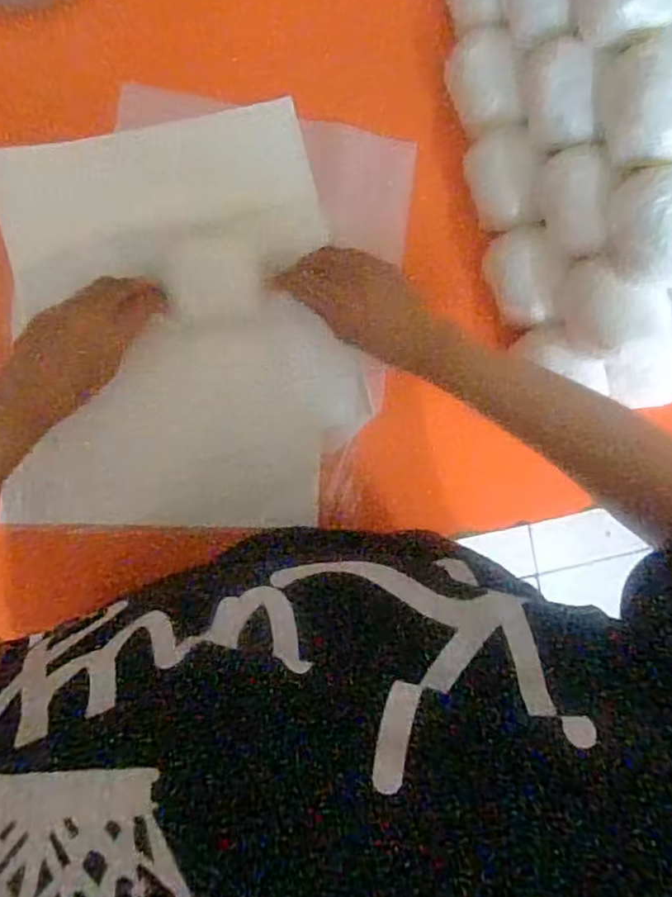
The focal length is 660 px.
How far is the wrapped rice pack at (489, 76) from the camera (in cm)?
50.9
